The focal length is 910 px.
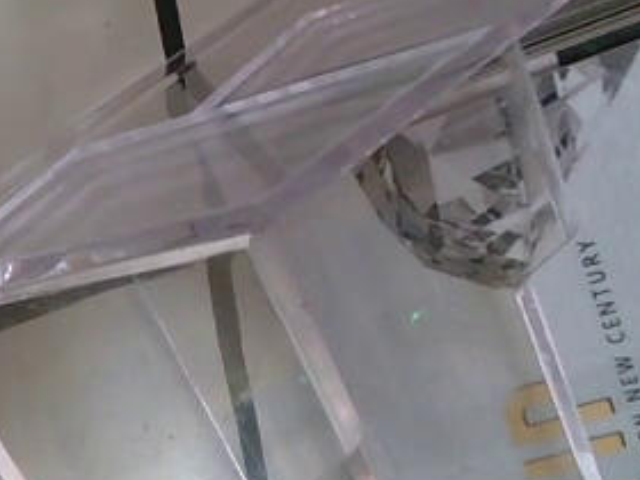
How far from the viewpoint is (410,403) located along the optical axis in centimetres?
11.2

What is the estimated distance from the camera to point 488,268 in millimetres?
100

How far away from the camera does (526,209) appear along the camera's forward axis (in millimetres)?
96

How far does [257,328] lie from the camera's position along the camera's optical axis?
5.26 inches

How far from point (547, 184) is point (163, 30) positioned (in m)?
0.056

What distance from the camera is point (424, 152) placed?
0.095 metres

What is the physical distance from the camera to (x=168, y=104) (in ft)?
0.396

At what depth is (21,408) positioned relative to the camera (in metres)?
0.104

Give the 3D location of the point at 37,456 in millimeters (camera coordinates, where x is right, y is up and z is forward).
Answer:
(-34, -26, 106)

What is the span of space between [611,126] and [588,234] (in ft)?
0.041

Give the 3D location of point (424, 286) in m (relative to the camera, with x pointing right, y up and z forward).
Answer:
(0.011, -0.005, 0.103)

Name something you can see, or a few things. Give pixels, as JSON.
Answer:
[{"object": "lid", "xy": [378, 42]}, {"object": "clear box", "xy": [149, 339]}]

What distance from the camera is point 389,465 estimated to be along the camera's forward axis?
0.382 ft

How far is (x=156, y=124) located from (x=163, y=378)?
0.034 meters
